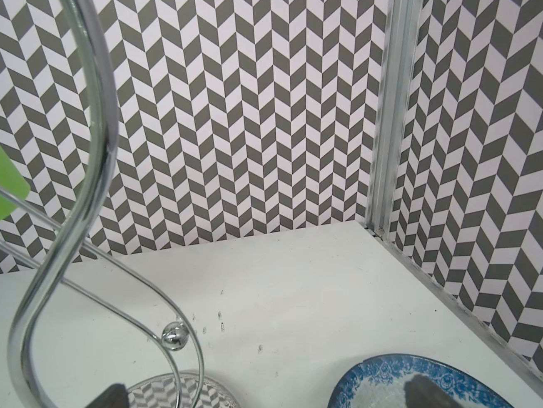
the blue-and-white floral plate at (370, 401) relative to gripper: Right by 9 centimeters, down by 13 centimeters and forward by 8 centimeters
